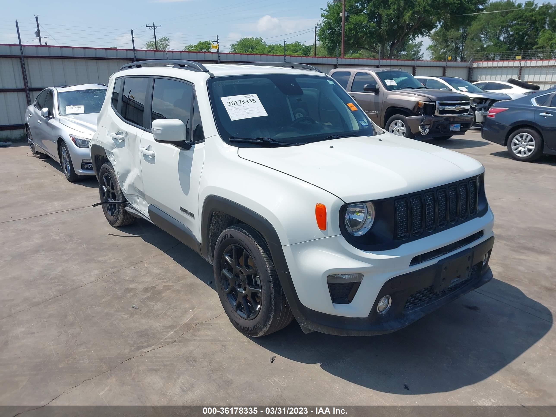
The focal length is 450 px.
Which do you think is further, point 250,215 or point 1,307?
point 1,307

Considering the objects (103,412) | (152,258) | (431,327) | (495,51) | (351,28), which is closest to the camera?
(103,412)

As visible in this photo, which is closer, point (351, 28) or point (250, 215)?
point (250, 215)

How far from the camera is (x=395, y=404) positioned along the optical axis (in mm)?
2693

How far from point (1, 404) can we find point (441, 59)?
87.6 m

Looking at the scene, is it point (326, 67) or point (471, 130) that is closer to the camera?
point (471, 130)

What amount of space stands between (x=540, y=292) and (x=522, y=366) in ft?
4.10

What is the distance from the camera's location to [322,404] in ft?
8.87

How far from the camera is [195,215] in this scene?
368cm

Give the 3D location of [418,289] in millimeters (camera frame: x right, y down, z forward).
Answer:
(885, 509, 2822)

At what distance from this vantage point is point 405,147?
359cm

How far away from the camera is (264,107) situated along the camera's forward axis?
3746mm

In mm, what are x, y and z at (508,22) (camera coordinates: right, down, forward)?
(38146, -30684, 74062)

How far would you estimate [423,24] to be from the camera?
146 ft

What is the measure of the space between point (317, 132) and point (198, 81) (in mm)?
1093

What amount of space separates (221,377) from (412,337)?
1451 millimetres

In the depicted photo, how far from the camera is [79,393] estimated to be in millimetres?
2848

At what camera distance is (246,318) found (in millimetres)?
3307

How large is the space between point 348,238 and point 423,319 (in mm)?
1382

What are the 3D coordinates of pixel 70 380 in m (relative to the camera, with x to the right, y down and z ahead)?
(-1.37, 1.14, 2.97)

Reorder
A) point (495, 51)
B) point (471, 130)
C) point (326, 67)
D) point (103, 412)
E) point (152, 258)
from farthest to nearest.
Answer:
point (495, 51), point (326, 67), point (471, 130), point (152, 258), point (103, 412)

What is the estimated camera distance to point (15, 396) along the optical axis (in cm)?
284

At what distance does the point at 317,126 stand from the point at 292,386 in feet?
6.94
